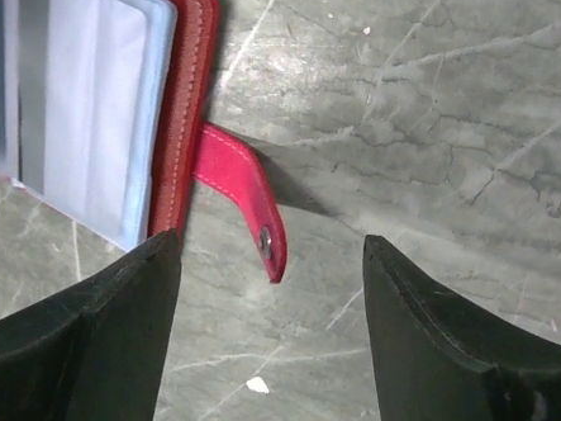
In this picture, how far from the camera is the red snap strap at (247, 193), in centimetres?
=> 17.3 centimetres
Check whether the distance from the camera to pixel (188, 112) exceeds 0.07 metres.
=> yes
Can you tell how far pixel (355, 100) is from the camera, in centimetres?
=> 14.9 centimetres
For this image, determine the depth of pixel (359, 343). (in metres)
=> 0.192 metres
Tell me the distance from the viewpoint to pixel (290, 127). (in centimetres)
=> 16.1 centimetres
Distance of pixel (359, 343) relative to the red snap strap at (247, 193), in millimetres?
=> 66 millimetres
